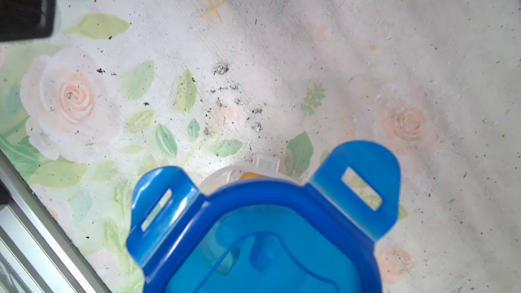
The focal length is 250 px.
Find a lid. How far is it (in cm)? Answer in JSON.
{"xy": [259, 260], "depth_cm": 8.4}
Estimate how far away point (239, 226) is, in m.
0.082
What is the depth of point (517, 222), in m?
0.295
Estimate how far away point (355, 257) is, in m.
0.084
